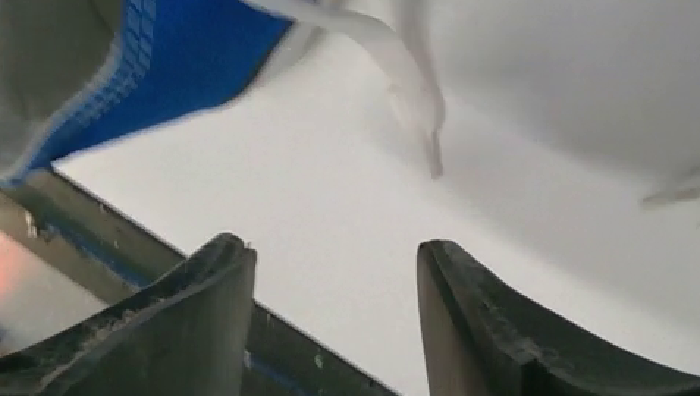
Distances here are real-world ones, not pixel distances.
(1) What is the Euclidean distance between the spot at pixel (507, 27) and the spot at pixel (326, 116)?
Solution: approx. 7.0 cm
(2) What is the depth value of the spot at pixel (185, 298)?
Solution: approx. 10.0 cm
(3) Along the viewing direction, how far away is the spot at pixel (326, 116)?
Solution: approx. 20.0 cm
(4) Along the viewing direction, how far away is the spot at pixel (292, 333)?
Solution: approx. 32.3 cm
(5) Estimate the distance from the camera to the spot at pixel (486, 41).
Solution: approx. 15.2 cm
